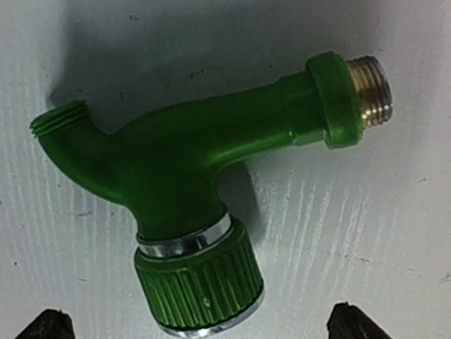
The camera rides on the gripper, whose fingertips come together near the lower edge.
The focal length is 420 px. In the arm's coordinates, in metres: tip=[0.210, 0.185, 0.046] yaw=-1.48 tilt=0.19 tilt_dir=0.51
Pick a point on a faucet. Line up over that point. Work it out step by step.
Faucet: at (157, 168)
Spot straight below the gripper: (212, 283)
Error right in the image ≈ -0.016 m
Error up in the image ≈ 0.030 m
Image right, in the arm's axes = (cos(yaw), sin(yaw)) = (cos(-1.48), sin(-1.48)) = (0.091, -0.996)
Image up, in the arm's axes = (-sin(yaw), cos(yaw)) = (0.996, 0.091)
Move = error right × image right + error up × image up = -0.016 × (0.091, -0.996) + 0.030 × (0.996, 0.091) = (0.028, 0.019) m
Target = tip + move = (0.210, 0.185) + (0.028, 0.019) = (0.238, 0.204) m
Length of the move = √(0.028² + 0.019²) = 0.034 m
Lined up already (within 0.02 m)? 0.034 ≥ 0.02, so no
